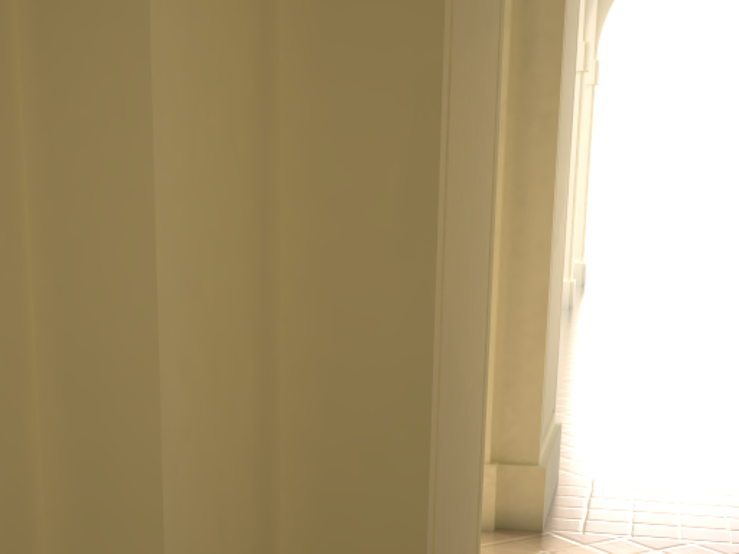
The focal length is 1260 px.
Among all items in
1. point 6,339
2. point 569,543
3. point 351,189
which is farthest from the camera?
point 569,543

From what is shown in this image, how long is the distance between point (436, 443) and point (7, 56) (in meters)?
1.76

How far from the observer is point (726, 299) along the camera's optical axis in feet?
72.9

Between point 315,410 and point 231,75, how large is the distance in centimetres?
103

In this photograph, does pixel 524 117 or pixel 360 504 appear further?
pixel 524 117

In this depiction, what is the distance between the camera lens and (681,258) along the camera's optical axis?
31151 mm

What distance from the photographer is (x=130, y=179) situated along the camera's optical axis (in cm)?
275

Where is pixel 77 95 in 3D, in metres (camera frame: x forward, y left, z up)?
(2.76, 0.62, 0.38)

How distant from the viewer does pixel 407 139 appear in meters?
3.63

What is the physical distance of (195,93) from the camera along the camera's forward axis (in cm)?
299

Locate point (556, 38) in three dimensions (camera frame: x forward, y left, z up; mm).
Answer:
(7963, -1069, 1353)

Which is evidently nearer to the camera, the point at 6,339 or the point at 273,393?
the point at 6,339

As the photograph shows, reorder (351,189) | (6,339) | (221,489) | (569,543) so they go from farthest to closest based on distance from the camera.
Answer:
(569,543) → (351,189) → (221,489) → (6,339)

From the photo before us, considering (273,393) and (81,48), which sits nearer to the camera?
(81,48)

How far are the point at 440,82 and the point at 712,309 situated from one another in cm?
1792

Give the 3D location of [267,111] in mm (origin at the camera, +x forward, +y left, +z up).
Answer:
(3569, 280, 440)

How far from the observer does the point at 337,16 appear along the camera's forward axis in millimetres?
3647

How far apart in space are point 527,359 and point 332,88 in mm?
4717

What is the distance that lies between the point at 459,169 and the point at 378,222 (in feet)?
1.46

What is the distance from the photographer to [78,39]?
2751mm

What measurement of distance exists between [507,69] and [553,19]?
1.25 feet

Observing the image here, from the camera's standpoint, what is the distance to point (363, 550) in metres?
3.76

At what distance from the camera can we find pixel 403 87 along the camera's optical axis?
362 cm
